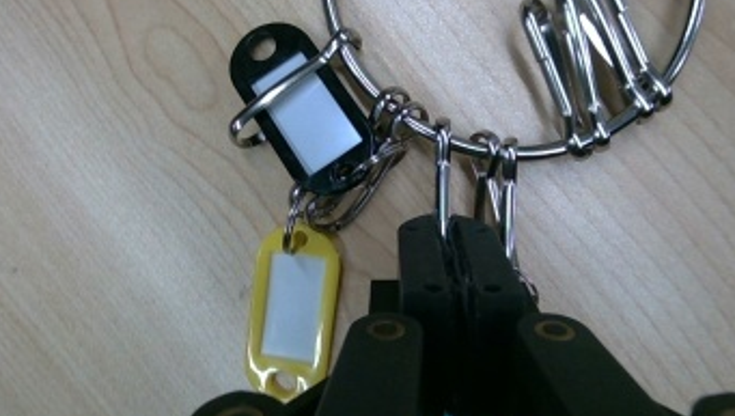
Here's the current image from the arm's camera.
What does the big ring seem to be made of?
It seems to be made of shiny metal.

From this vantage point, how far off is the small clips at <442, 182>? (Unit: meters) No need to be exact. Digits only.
0.11

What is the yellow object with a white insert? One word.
Tag

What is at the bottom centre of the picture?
It is a black robotic gripper.

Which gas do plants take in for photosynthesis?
Carbon dioxide

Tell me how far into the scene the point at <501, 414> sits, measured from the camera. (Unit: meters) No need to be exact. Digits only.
0.08

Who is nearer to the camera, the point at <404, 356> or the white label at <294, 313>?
point at <404, 356>

